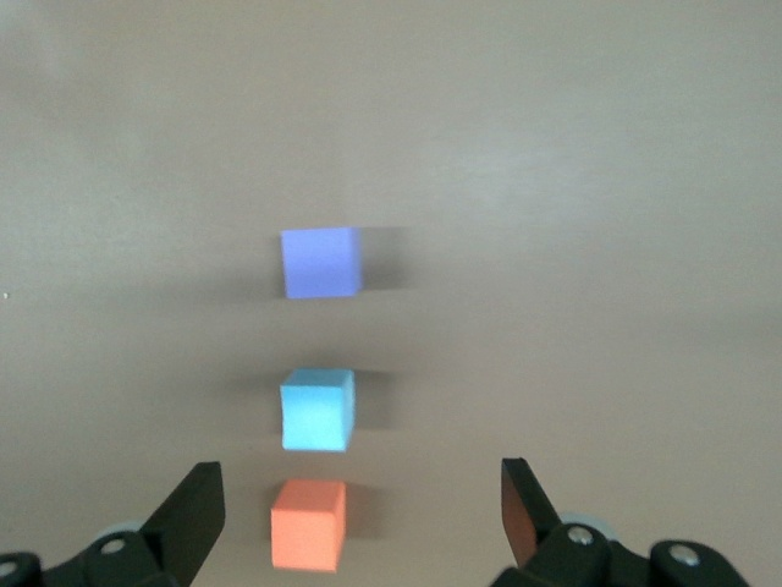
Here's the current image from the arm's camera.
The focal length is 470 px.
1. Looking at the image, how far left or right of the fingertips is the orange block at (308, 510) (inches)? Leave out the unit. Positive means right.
-2.7
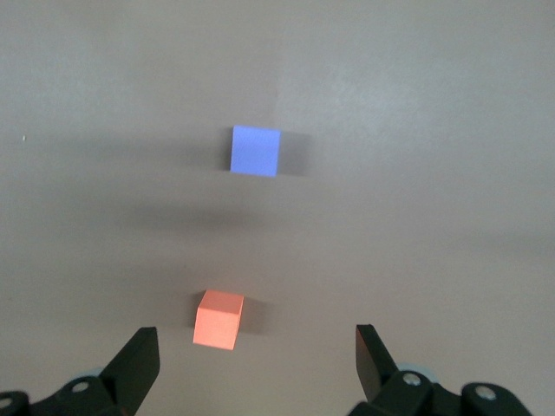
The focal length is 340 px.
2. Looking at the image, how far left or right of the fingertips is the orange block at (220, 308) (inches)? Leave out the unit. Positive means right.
-2.9
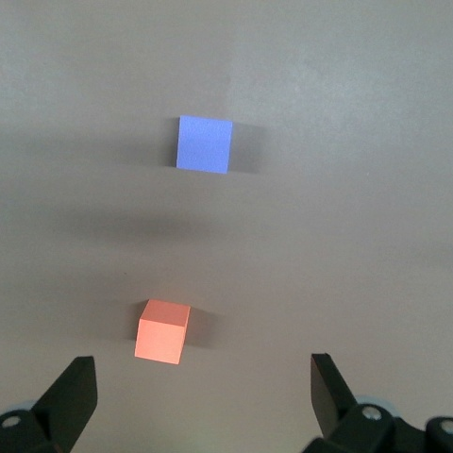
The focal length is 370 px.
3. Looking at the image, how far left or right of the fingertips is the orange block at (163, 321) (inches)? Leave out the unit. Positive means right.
-2.8
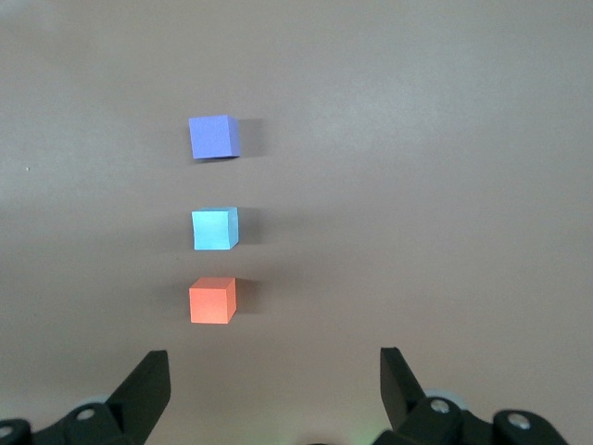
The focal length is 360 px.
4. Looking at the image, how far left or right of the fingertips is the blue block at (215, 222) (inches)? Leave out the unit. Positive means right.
-4.5
